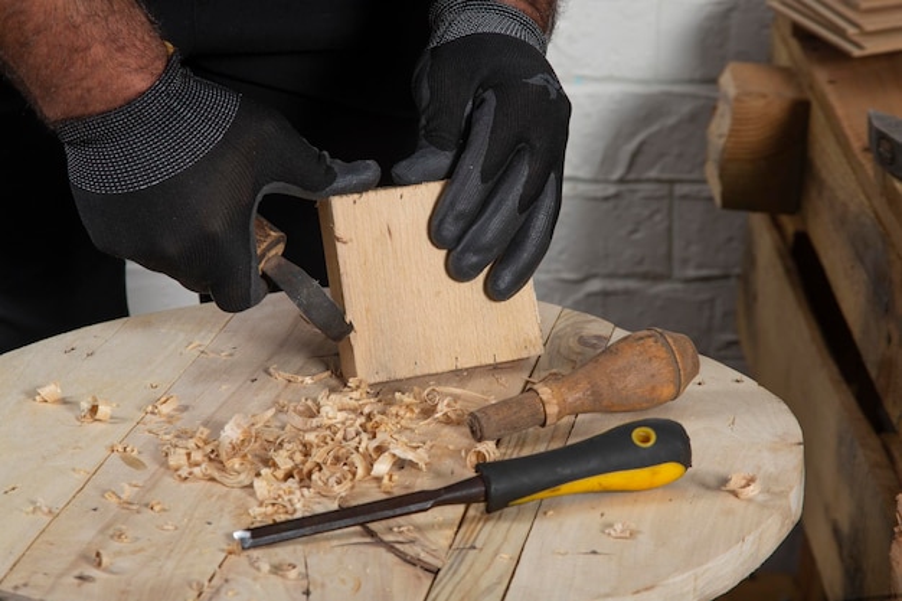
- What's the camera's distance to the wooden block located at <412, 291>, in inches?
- Estimated at 45.8 inches.
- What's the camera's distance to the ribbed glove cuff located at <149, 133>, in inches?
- Estimated at 43.7 inches.
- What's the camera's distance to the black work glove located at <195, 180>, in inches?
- Estimated at 43.2 inches.
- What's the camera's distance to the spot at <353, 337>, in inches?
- Estimated at 45.7 inches.
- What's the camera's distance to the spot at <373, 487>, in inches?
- Estimated at 41.5 inches.
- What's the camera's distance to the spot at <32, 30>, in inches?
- Estimated at 43.9 inches.
